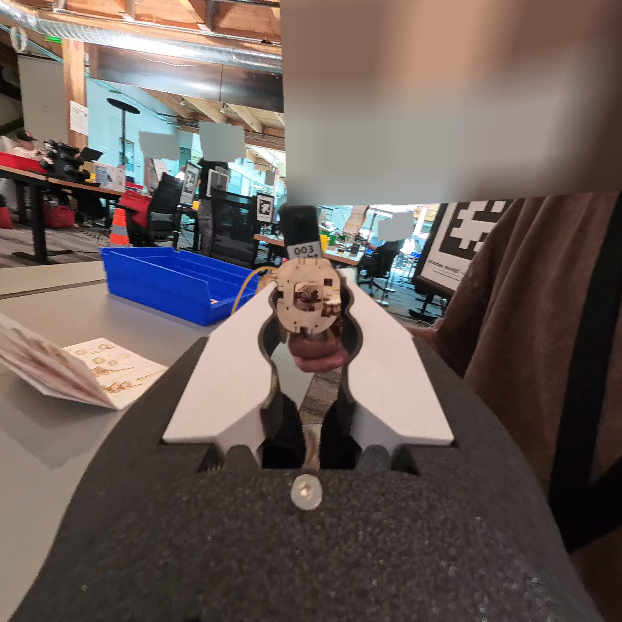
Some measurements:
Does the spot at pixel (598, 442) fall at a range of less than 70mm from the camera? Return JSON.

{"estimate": false}

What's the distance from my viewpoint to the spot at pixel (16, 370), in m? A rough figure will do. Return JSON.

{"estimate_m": 0.24}

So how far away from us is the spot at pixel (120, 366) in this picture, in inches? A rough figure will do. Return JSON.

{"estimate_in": 15}

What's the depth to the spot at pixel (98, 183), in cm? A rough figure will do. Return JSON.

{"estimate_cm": 244}

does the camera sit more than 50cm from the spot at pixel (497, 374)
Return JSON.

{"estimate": false}

